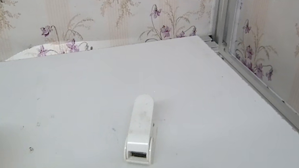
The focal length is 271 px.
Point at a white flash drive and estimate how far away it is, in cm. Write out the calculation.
Pixel: (141, 131)
Opposite edges: (137, 163), (145, 95)
Size in pixels = √((145 - 137)² + (163 - 95)²) = 68 px
Actual size ≈ 6.9 cm
Depth = focal length · actual size / size in pixels = 271 · 6.9 / 68 = 27.5 cm
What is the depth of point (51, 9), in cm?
50.1
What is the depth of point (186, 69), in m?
0.428
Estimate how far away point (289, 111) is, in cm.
42.9
